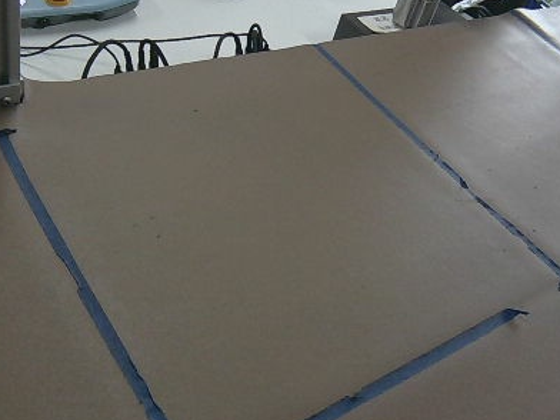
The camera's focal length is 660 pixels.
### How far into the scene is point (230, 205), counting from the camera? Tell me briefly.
Point (230, 205) appears at a camera distance of 57.8 cm.

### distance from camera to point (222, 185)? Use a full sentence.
From where the picture was taken, point (222, 185) is about 59.3 cm away.

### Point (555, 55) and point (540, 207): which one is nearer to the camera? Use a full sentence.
Point (555, 55) and point (540, 207) differ in depth, and the closer of them is point (540, 207).

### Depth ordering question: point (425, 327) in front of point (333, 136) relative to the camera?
Yes.

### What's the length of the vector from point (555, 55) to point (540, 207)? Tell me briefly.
The distance of point (555, 55) from point (540, 207) is about 38.5 cm.

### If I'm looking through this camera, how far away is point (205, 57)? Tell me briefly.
The camera depth at point (205, 57) is 91.1 cm.

